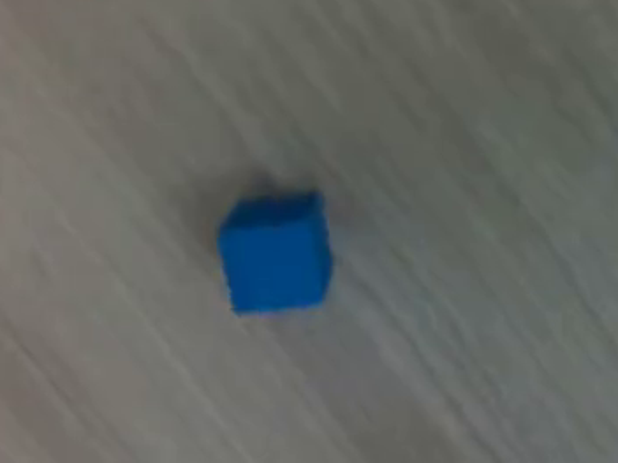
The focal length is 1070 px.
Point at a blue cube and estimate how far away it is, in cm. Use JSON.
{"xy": [275, 250], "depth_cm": 29.4}
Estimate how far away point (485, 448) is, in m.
0.336
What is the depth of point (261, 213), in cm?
30.3
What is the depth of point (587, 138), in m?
0.308
